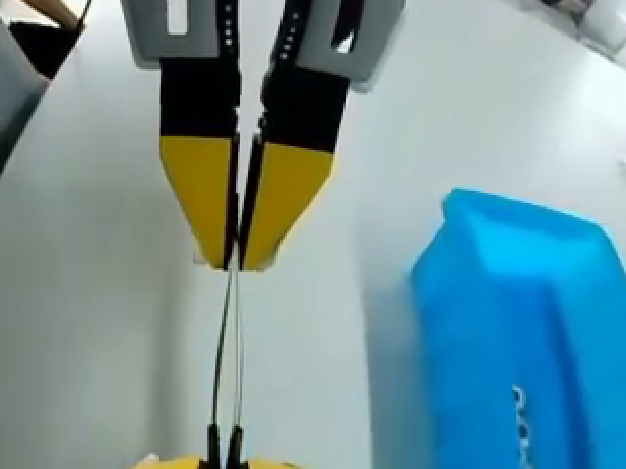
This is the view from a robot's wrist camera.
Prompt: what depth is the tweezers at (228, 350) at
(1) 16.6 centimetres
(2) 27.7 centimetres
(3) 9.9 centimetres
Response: (1) 16.6 centimetres

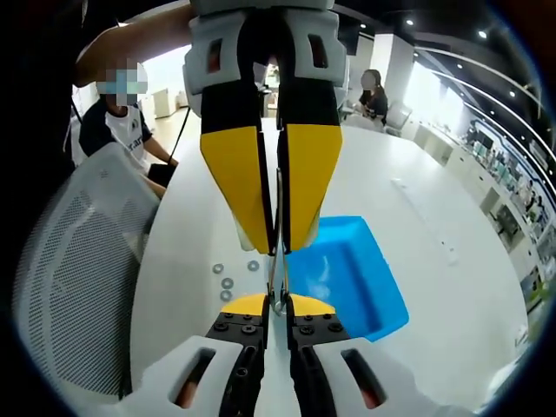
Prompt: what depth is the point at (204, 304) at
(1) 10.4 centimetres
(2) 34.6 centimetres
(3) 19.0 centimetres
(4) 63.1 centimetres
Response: (3) 19.0 centimetres

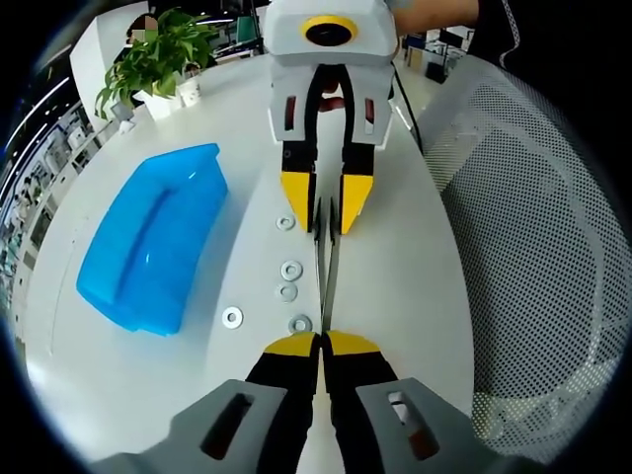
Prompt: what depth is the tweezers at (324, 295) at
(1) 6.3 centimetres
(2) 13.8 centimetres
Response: (2) 13.8 centimetres

